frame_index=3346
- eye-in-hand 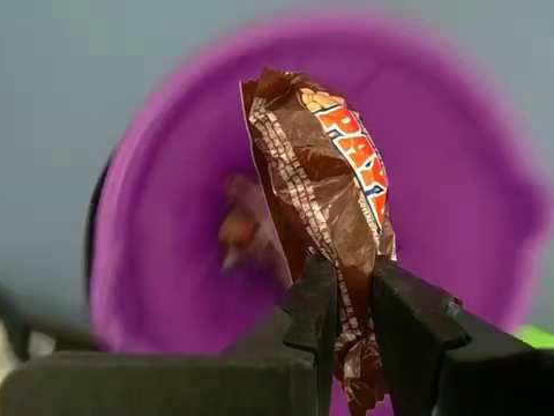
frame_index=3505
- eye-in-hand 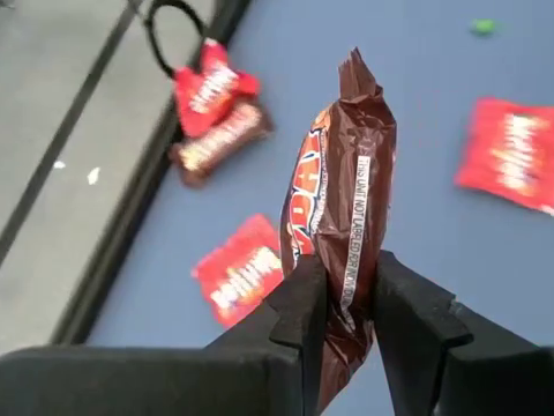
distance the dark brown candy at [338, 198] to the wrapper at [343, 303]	2.7 centimeters.
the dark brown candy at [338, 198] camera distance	9.6 centimeters.
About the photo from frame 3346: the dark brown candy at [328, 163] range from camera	10.2 centimeters.
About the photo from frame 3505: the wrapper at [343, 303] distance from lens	9.3 centimeters.
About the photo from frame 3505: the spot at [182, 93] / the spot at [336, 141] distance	27.2 centimeters.
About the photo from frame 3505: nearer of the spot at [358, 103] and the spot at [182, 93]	The spot at [358, 103].
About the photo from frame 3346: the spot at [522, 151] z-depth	28.8 centimeters.
